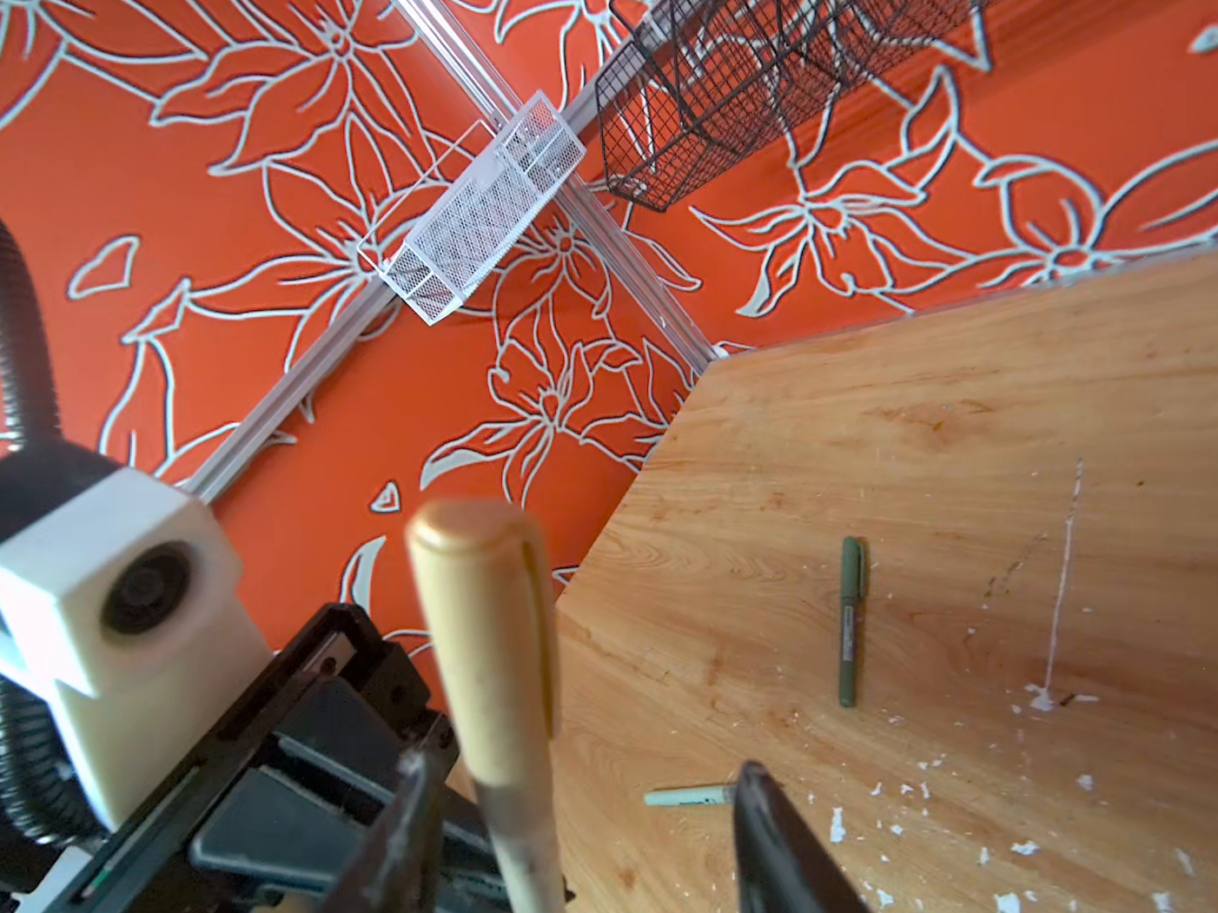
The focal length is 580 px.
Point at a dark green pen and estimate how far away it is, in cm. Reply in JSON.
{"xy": [849, 624], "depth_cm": 44.8}
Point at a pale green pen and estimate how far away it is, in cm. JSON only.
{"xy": [691, 797], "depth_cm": 45.6}
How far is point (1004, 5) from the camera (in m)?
0.44
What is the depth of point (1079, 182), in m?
0.49
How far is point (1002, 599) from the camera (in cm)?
38.9
